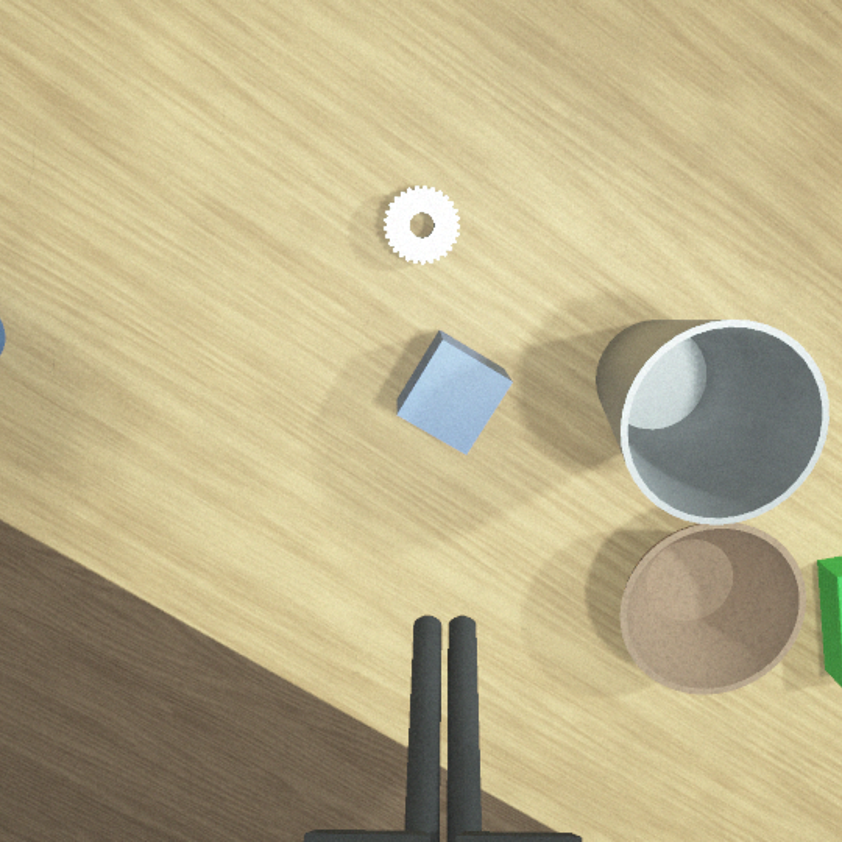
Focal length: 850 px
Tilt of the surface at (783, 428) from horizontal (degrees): 83°
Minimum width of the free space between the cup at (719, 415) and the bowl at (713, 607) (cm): 3.6cm
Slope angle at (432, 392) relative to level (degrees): 0°
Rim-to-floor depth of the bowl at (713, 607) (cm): 3.8cm
